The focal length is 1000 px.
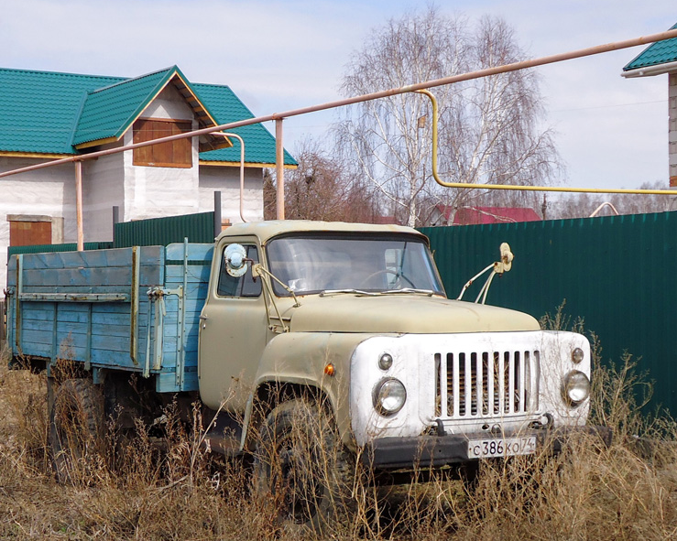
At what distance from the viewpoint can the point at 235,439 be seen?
20.9ft

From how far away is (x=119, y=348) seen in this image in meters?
7.60

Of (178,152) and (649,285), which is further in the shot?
(178,152)

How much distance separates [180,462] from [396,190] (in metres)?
29.6

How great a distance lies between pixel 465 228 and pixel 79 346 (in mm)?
3978

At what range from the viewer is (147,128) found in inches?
996

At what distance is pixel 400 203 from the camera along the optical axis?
36127 mm

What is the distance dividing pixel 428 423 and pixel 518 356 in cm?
76

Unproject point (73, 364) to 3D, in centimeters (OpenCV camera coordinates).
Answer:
(-227, 81, 851)

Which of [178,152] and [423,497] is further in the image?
[178,152]

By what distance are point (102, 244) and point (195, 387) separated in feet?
36.0

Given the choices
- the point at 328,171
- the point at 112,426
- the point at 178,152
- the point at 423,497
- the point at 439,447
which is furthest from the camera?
the point at 328,171

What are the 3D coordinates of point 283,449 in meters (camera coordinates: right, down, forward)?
(-0.32, 1.03, 5.79)

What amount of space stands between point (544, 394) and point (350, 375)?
50.5 inches

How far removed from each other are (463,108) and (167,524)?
31.7 metres

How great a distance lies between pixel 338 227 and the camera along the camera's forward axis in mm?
7012

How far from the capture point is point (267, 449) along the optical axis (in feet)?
19.4

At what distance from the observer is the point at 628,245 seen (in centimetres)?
868

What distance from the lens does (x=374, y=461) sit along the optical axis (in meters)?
5.29

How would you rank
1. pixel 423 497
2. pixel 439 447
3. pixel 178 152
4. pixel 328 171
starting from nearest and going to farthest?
pixel 439 447 < pixel 423 497 < pixel 178 152 < pixel 328 171

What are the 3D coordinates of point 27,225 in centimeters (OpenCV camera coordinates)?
(-803, -116, 2557)

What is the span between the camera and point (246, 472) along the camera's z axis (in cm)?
659
